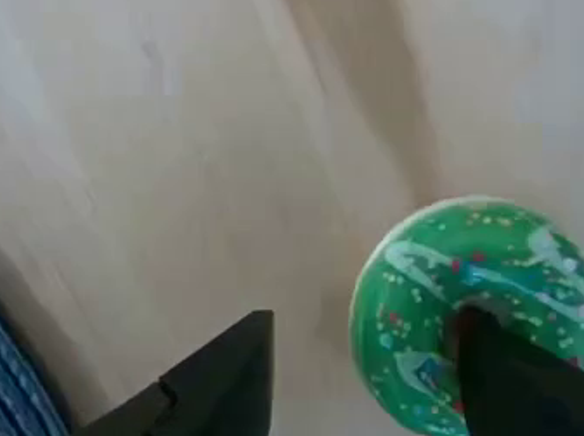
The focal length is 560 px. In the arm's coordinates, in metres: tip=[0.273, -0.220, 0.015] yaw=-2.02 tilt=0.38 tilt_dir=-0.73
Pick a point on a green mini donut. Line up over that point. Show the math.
Green mini donut: at (477, 251)
Spot straight below the gripper: (376, 343)
Error right in the image ≈ 0.018 m
Error up in the image ≈ 0.018 m
Image right, in the arm's axes = (cos(yaw), sin(yaw)) = (cos(-2.02), sin(-2.02)) = (-0.434, -0.901)
Image up, in the arm's axes = (-sin(yaw), cos(yaw)) = (0.901, -0.434)
Move = error right × image right + error up × image up = 0.018 × (-0.434, -0.901) + 0.018 × (0.901, -0.434) = (0.008, -0.024) m
New position = tip + move = (0.273, -0.220) + (0.008, -0.024) = (0.281, -0.244) m
Length of the move = √(0.008² + (-0.024)²) = 0.025 m
Lined up to begin with (within 0.02 m)? 0.025 ≥ 0.02, so no
